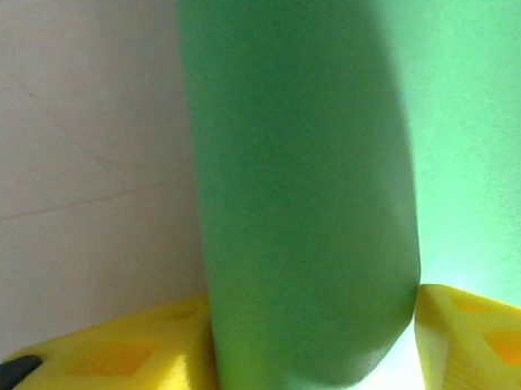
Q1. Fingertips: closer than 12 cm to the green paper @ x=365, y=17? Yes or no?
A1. yes

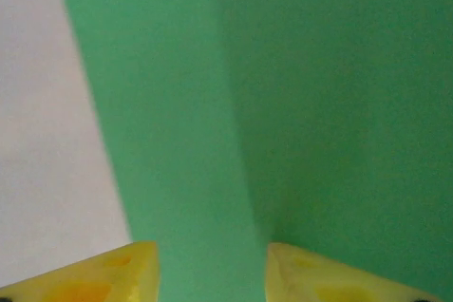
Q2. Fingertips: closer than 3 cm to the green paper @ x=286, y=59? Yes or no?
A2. no

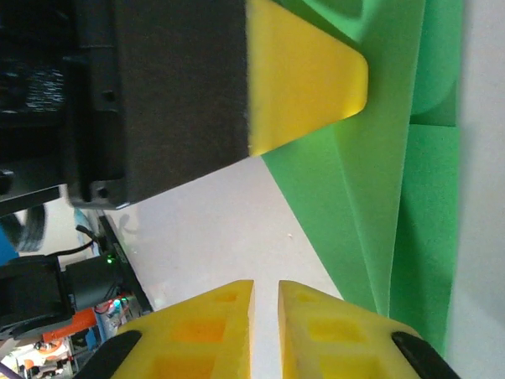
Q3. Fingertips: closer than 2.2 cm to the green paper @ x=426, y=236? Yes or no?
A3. no

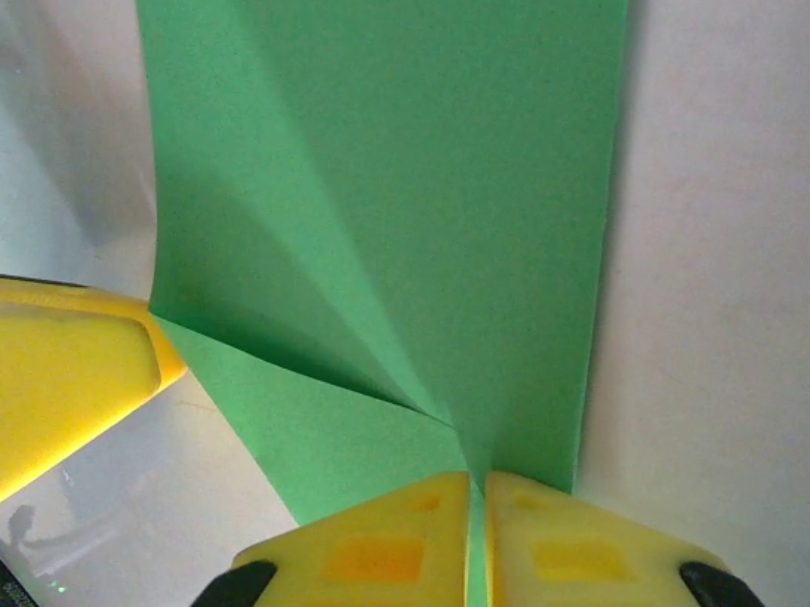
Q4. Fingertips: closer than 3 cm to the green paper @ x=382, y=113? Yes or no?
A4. no

